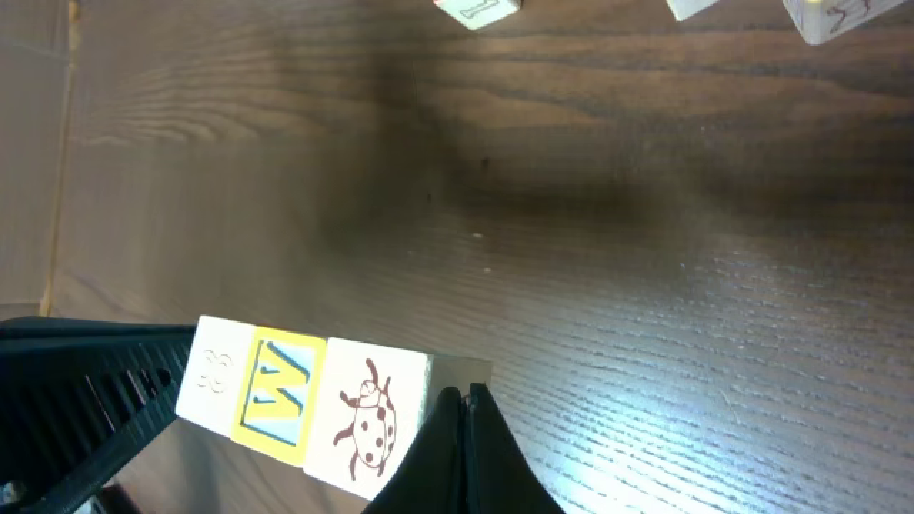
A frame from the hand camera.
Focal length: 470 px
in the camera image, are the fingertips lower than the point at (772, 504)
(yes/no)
No
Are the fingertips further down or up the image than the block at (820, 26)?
Down
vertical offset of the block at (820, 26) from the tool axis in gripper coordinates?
Up 7.6 centimeters
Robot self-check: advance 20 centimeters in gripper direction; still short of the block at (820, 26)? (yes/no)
No
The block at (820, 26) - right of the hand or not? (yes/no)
Yes
